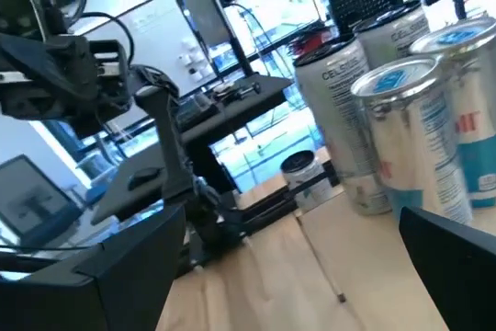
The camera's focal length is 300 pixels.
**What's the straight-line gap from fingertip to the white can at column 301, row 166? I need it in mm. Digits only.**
309

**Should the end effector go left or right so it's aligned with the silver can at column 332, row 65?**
right

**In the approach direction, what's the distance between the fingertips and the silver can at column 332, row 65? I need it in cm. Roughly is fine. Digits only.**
13

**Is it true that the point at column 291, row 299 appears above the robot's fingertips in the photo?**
no

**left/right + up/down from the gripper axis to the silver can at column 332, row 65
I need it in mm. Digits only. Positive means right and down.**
[33, -47]

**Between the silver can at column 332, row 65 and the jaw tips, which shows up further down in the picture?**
the jaw tips

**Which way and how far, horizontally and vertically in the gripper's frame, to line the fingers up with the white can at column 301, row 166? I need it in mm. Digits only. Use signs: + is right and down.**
[30, 93]

